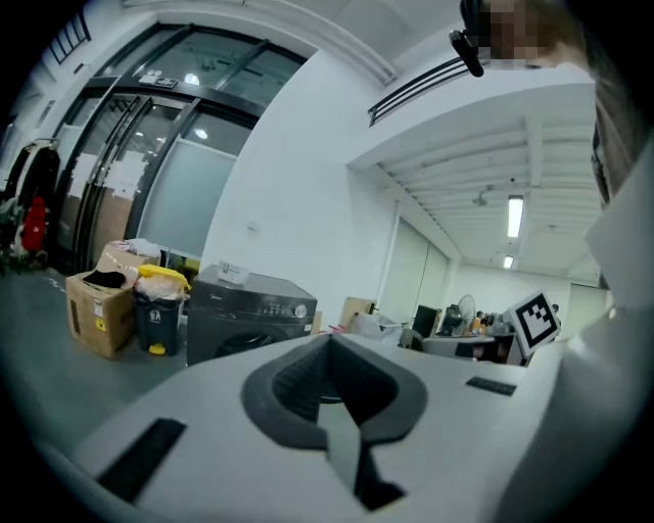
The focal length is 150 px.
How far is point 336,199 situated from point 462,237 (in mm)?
3563

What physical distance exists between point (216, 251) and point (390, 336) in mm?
2145

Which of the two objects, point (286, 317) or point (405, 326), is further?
point (405, 326)

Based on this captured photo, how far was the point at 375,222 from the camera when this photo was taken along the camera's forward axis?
2.161 metres

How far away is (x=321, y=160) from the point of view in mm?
1602

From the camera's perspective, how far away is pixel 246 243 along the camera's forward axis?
1335 mm

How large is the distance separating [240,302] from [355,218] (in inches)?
67.49

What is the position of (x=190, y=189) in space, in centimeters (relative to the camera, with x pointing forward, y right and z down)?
(123.2, -145.7, -75.5)

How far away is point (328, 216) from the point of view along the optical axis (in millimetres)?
1742

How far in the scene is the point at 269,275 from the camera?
147.9cm

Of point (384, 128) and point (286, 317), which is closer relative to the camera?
point (286, 317)

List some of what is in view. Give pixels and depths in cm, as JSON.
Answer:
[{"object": "machine", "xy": [251, 316], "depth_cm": 60.0}]

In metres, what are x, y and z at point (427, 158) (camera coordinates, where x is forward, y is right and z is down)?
(1.495, 1.229, -1.249)

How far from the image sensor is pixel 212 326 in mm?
516

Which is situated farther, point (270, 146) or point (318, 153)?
point (318, 153)

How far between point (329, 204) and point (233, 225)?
3.448 feet

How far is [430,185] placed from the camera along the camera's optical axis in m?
1.949

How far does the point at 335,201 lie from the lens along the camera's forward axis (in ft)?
5.802
